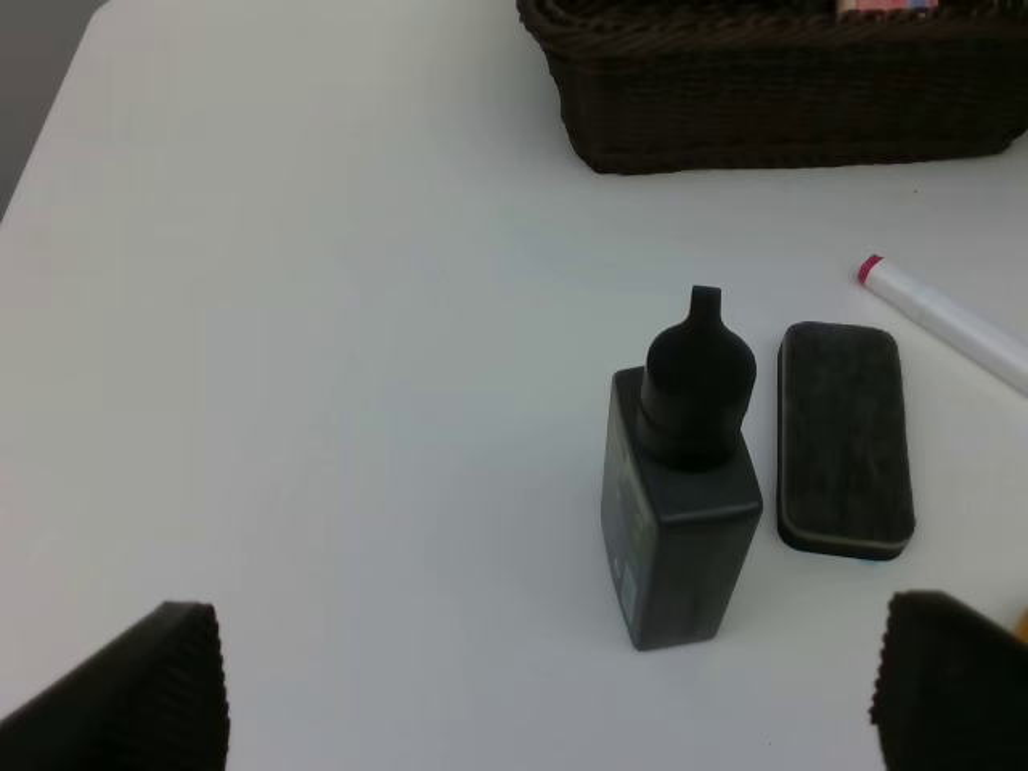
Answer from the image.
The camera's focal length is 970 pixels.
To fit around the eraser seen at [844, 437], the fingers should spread 2.0 inches.
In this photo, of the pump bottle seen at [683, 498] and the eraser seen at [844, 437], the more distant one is the eraser.
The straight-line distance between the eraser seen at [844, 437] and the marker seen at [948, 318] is 3.8 inches.
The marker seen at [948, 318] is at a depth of 17.9 inches.
